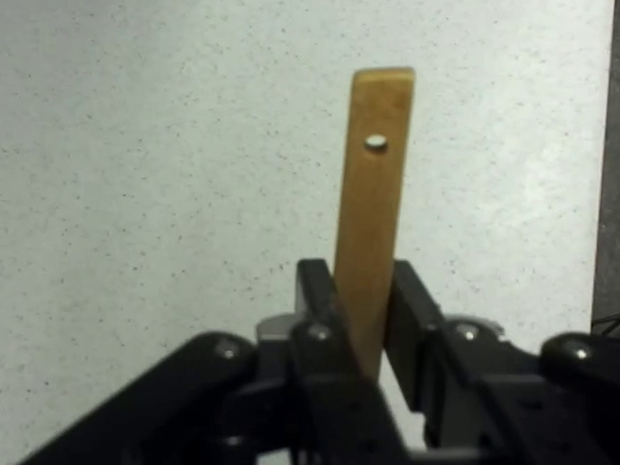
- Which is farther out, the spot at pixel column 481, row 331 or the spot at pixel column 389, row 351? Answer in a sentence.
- The spot at pixel column 389, row 351 is the farther one.
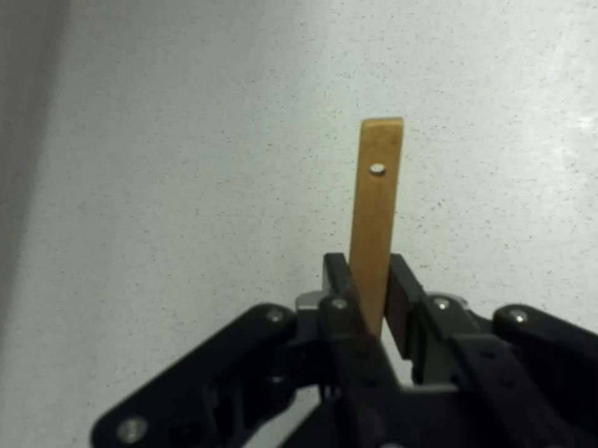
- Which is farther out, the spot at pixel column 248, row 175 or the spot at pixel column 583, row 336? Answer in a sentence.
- The spot at pixel column 248, row 175 is the farther one.
